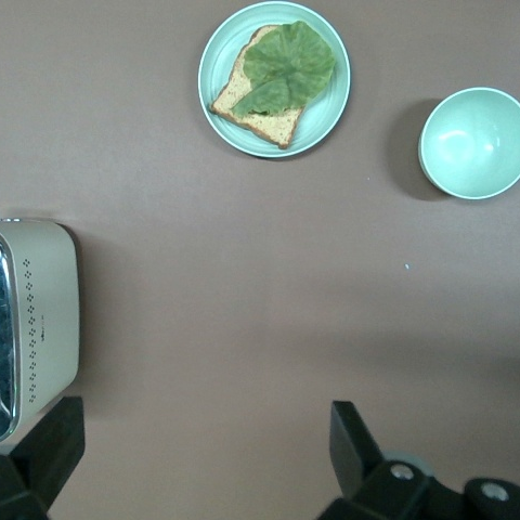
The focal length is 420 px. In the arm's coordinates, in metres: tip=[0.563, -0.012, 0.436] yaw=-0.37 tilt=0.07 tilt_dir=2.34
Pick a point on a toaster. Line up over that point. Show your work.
Toaster: pixel (0, 275)
Where the gripper would land: (246, 289)
Gap right in the image ≈ -0.251 m
Gap up in the image ≈ 0.039 m
Image right, in the arm's axes = (cos(yaw), sin(yaw)) = (cos(-0.37), sin(-0.37)) = (0.932, -0.362)
Image up, in the arm's axes = (-sin(yaw), cos(yaw)) = (0.362, 0.932)
Move = gap right × image right + gap up × image up = -0.251 × (0.932, -0.362) + 0.039 × (0.362, 0.932) = (-0.220, 0.127) m
Goal = tip + move = (0.563, -0.012) + (-0.220, 0.127) = (0.343, 0.115) m
Distance to move = √((-0.220)² + 0.127²) = 0.254 m
Lined up already (within 0.02 m)? 0.254 ≥ 0.02, so no
